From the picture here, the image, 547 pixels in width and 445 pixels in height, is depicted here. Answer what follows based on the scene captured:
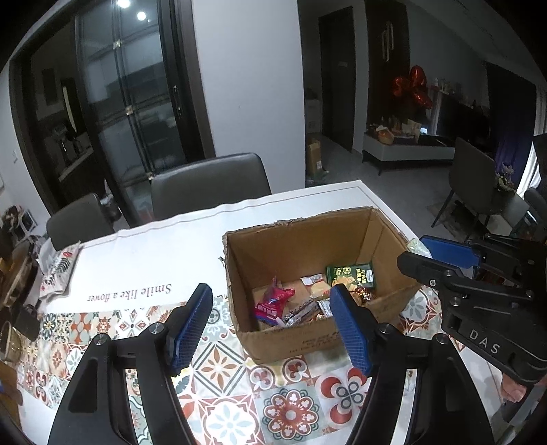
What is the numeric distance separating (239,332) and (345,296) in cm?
12.0

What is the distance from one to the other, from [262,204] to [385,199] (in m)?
1.639

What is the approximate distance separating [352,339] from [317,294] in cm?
26.9

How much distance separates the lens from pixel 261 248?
31.1 centimetres

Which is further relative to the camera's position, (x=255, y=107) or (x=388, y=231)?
(x=255, y=107)

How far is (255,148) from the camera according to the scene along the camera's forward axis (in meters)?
1.284

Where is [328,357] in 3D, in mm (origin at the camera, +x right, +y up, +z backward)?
(91, -198, -282)

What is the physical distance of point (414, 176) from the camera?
2.089 meters

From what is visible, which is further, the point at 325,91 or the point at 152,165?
the point at 325,91

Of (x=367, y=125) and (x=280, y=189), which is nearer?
(x=280, y=189)

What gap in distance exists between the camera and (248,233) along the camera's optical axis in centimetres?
28.7

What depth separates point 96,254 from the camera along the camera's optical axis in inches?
19.47

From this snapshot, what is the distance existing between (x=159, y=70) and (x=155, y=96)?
172 mm

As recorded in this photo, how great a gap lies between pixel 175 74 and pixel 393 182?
7.392 feet

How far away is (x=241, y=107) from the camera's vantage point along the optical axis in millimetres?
1077

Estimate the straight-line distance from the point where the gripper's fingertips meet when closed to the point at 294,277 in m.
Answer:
0.258

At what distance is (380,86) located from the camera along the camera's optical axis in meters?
1.730

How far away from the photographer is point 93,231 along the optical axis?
1.964ft

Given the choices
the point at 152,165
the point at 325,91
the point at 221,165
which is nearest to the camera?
the point at 221,165

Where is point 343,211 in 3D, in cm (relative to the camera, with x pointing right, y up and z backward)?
(10.7, 3.1, -29.8)

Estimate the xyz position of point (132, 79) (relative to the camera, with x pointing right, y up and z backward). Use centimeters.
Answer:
(-85.5, 94.6, -82.3)

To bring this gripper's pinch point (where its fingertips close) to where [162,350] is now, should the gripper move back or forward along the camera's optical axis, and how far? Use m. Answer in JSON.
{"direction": "back", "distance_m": 0.062}

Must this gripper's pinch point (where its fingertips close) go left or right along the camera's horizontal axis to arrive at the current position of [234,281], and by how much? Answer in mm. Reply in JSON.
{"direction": "left", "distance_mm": 46}

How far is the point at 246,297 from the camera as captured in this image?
1.173 ft

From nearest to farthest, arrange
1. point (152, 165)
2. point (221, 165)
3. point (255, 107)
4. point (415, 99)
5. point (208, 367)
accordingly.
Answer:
point (208, 367) < point (221, 165) < point (255, 107) < point (152, 165) < point (415, 99)

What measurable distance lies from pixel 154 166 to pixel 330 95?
2.739m

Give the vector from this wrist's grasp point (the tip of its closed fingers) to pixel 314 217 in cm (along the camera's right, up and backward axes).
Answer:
(6.2, 5.7, -16.6)
